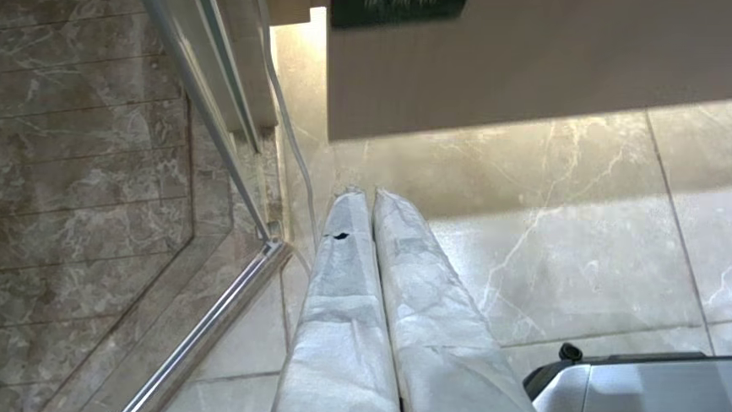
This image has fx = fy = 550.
<question>hey which is further back, point (x=15, y=66) or point (x=235, y=388)
Answer in a sentence.</question>
<answer>Seen from the camera, of point (x=15, y=66) and point (x=235, y=388) the further one is point (x=15, y=66).</answer>
<question>please estimate depth for point (x=264, y=121)
Answer in a sentence.</question>
<answer>Point (x=264, y=121) appears at a camera distance of 73.2 cm.</answer>
<question>What's the depth to point (x=134, y=190)? Answer in a sentence.</question>
<answer>The camera is separated from point (x=134, y=190) by 73.7 cm.</answer>
<question>Estimate how far from the lens point (x=20, y=46) is. Answer in a sentence.</question>
<answer>Point (x=20, y=46) lies at roughly 79.3 cm from the camera.</answer>
<question>how far away is point (x=523, y=251) from the camera in this shot
Answer in a sentence.</question>
<answer>The camera is separated from point (x=523, y=251) by 76.9 cm.</answer>
<question>distance from point (x=235, y=388) to point (x=523, y=251)? Answer in a sentence.</question>
<answer>The 3D distance between point (x=235, y=388) and point (x=523, y=251) comes to 42.9 cm.</answer>
